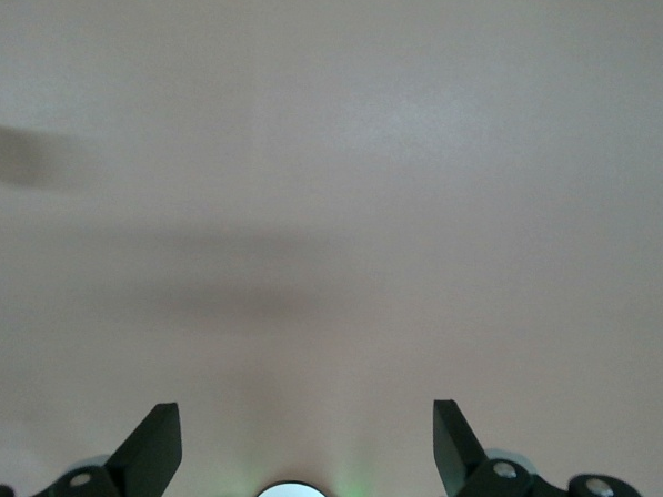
Estimate the distance from the camera to point (364, 282). No need to be exact.
641 millimetres
Estimate how far point (468, 401) lies from point (413, 275) in the physical scene. No need to be exact.
225 millimetres
Where along the depth axis is point (409, 80), counting from the camera? No need to be exact.
586 millimetres
